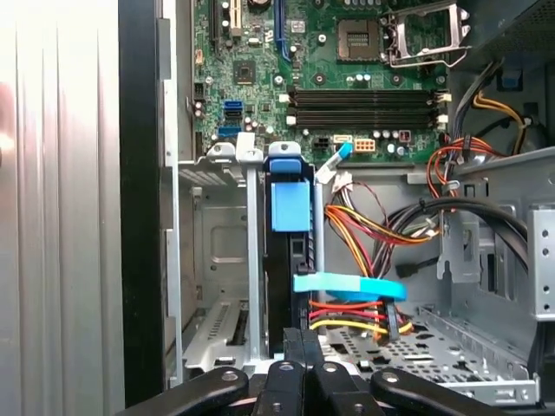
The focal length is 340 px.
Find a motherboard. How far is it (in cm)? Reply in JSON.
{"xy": [299, 71], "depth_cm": 33.2}
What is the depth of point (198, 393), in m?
0.09
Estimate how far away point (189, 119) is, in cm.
31.5
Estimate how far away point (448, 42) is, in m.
0.32
